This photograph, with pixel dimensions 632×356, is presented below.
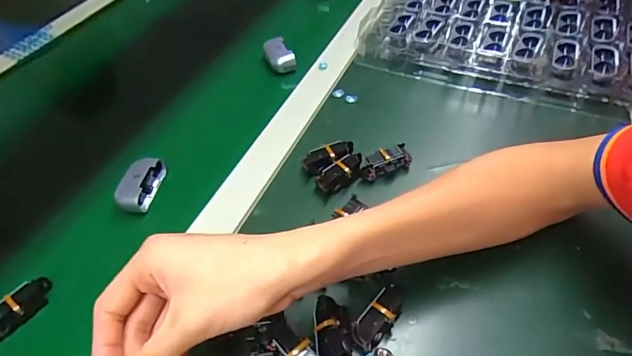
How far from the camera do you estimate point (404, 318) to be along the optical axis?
326 mm

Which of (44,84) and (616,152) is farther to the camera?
(44,84)

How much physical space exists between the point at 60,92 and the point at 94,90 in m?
0.080

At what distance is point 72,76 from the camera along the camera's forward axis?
3.460 feet

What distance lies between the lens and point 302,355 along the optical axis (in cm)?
29.2

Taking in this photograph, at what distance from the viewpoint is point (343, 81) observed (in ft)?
1.721

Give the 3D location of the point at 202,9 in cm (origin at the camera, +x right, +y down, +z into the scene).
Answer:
(-30.9, -45.8, 118.0)

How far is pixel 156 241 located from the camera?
9.97 inches

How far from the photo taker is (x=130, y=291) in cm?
25.1

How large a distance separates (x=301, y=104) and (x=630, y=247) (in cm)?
33.3

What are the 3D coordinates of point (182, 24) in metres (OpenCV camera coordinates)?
(-0.363, -0.418, 1.176)

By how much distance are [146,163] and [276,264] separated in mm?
241

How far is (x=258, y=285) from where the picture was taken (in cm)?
23.8

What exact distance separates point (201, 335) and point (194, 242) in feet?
0.171

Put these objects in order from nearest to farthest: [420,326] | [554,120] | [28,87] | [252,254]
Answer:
[252,254] < [420,326] < [554,120] < [28,87]

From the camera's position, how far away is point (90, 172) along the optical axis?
1.196 metres

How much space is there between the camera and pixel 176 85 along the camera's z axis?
126.4 centimetres

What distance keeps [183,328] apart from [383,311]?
144 millimetres

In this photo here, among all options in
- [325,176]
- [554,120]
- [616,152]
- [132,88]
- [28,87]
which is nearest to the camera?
[616,152]

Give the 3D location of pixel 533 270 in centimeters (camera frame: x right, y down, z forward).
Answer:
(17.5, 7.4, 34.9)

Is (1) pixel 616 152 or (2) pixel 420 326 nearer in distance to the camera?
(1) pixel 616 152

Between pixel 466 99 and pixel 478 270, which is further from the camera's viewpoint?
pixel 466 99

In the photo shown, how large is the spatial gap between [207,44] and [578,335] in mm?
1170
